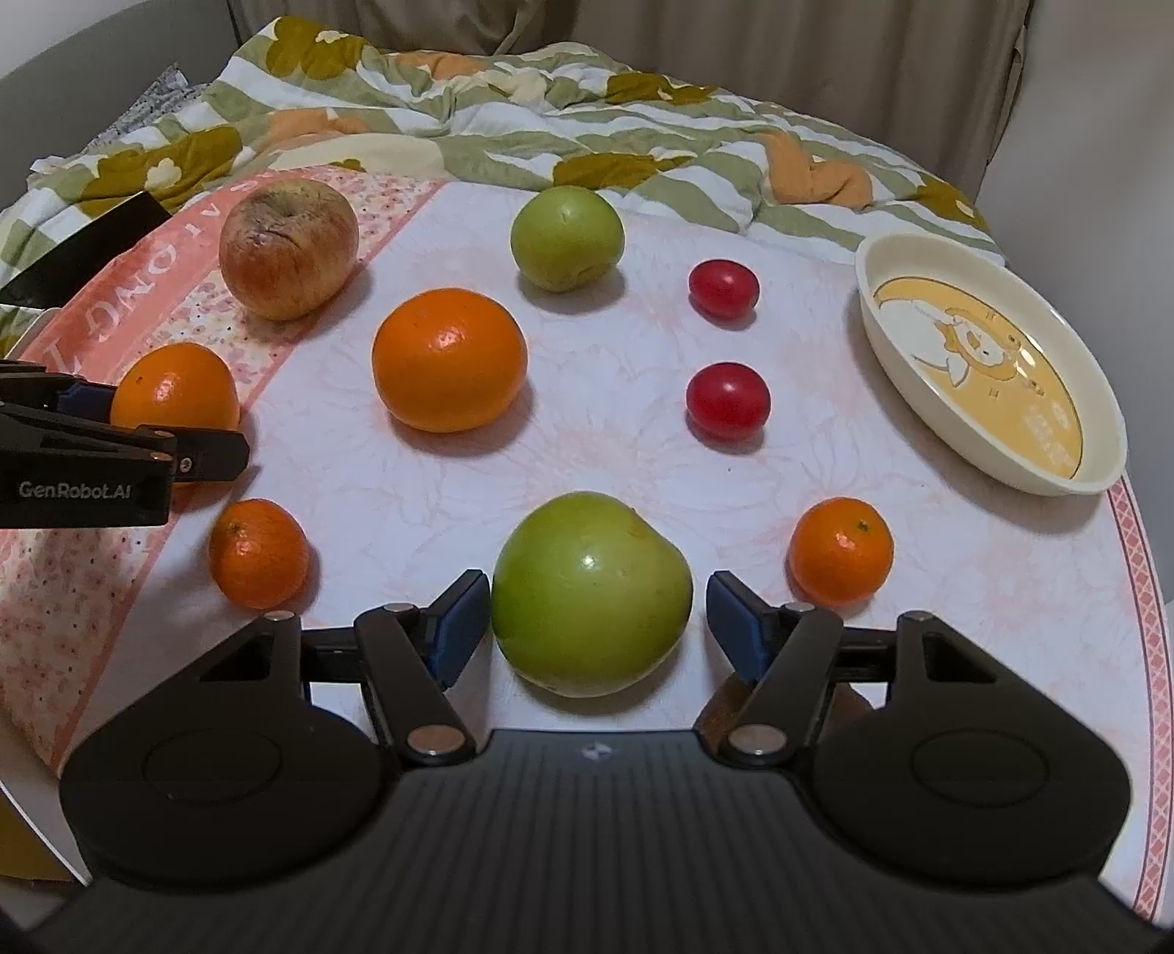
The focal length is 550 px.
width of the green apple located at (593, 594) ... 2 in
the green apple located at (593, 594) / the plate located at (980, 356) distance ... 11 in
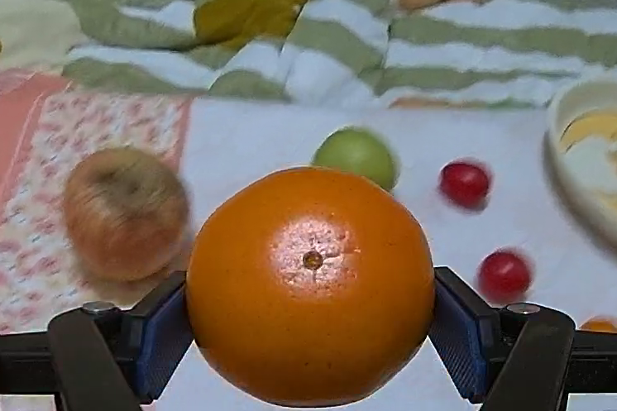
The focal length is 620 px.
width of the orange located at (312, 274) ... 2 in
